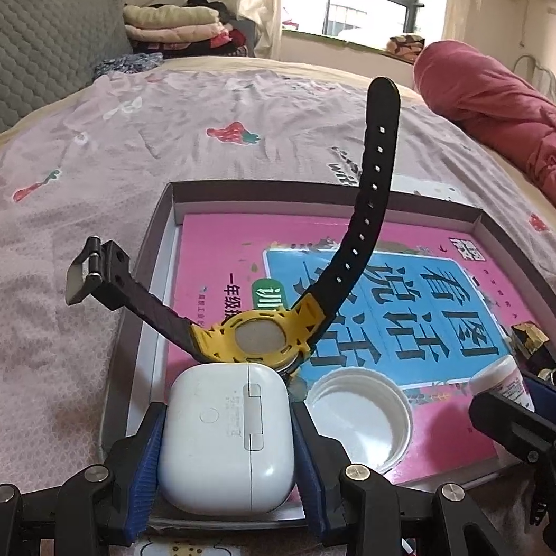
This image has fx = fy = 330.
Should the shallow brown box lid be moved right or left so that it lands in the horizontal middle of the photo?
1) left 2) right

2

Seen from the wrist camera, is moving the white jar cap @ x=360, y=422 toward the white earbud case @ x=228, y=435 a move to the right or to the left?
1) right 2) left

2

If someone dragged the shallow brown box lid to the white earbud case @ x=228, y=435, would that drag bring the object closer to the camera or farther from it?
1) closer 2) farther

1

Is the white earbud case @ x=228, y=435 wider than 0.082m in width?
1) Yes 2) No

2

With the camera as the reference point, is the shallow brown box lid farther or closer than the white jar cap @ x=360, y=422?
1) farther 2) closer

1

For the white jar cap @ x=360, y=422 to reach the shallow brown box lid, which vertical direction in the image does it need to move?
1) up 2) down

1

